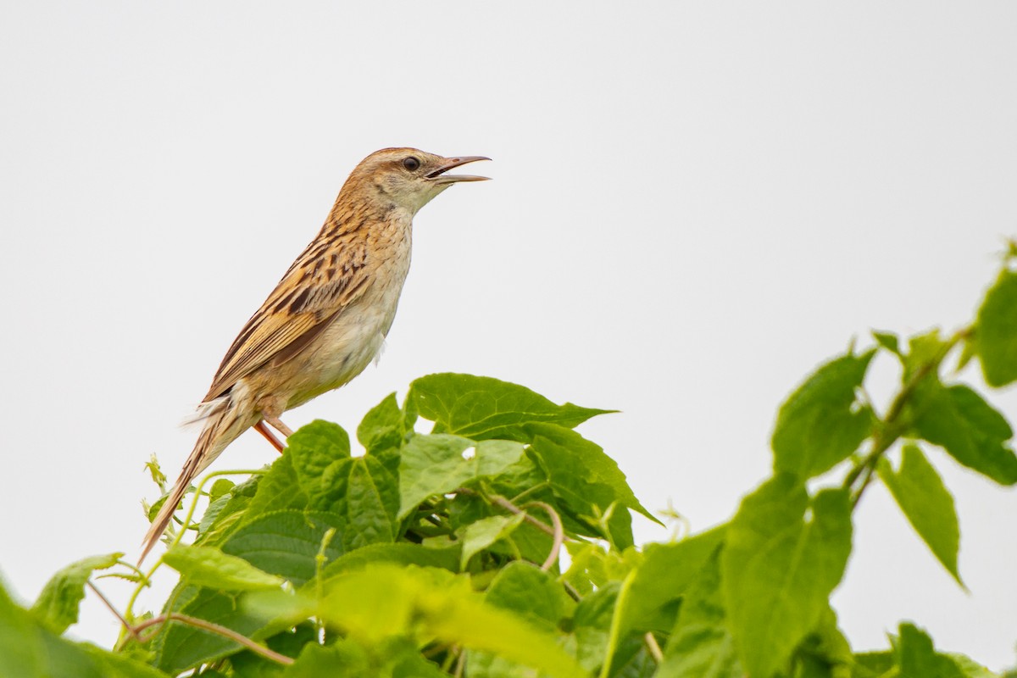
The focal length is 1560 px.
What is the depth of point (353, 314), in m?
0.660
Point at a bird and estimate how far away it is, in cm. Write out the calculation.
Position in the image: (319, 309)
Opposite edges: (141, 559), (434, 157)
Apparent size = √((434 - 141)² + (559 - 157)²) = 497 px
True size ≈ 21.0 cm
Depth = focal length · true size / apparent size = 1560 · 21.0 / 497 = 65.9 cm
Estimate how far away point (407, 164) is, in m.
0.742
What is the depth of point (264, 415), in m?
0.643
